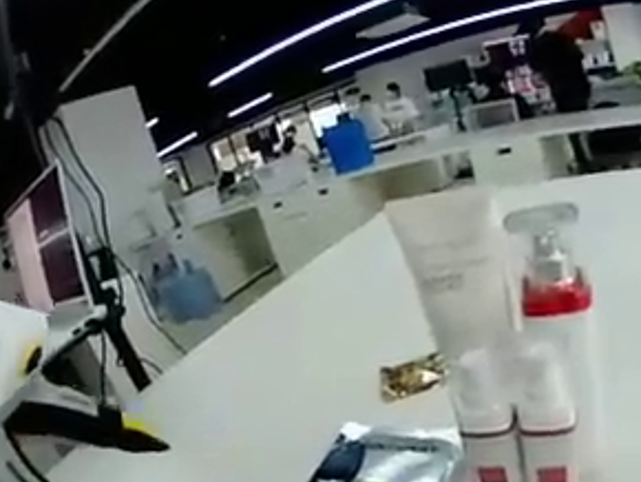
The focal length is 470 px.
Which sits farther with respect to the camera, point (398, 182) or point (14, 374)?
point (398, 182)

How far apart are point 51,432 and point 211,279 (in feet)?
11.625

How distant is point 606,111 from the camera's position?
8.701 feet

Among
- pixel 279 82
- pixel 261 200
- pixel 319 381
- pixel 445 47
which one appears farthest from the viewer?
pixel 279 82

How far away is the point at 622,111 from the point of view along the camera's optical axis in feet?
8.060

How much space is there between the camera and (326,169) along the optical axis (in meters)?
3.456

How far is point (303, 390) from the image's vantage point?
1.530ft

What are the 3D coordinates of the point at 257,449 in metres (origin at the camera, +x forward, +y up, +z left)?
(0.386, -0.186, 0.060)

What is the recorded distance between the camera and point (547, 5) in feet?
15.514

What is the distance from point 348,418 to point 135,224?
442.7 centimetres

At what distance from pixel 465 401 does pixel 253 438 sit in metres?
0.274

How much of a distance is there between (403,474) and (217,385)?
12.94 inches

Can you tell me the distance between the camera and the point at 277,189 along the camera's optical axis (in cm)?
333.0

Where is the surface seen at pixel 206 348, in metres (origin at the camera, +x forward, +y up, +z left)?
(0.709, -0.165, 0.183)

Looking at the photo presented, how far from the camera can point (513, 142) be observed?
2.235 m

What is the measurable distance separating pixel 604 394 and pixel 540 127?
262.6cm

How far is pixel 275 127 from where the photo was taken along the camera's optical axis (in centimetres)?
570.6

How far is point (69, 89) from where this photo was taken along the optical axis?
4155mm

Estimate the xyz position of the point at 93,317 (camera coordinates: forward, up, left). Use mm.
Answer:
(636, -100, 344)

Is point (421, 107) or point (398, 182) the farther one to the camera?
point (421, 107)

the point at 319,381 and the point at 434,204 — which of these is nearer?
the point at 434,204

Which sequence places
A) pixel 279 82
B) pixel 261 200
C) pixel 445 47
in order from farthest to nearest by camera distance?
pixel 279 82 > pixel 445 47 > pixel 261 200

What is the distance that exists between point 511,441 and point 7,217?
983 mm
